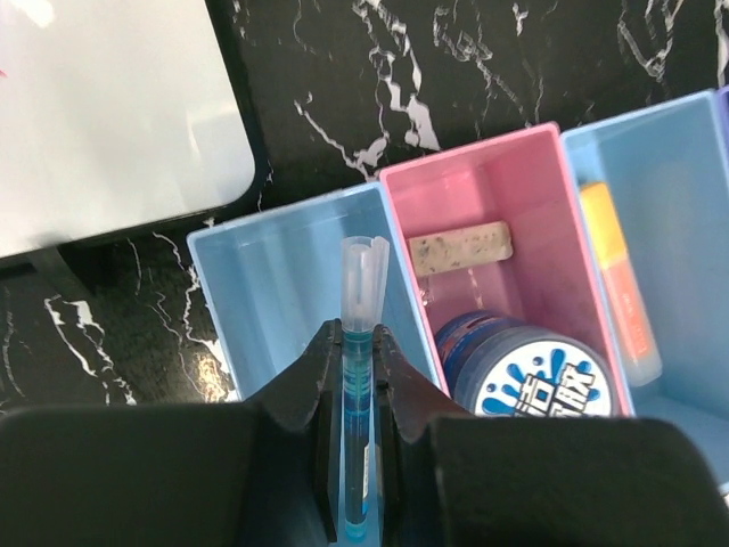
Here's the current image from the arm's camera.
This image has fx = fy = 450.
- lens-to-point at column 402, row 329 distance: 8.0 in
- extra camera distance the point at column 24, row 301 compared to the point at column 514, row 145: 1.1 in
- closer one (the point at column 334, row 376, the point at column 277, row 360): The point at column 334, row 376
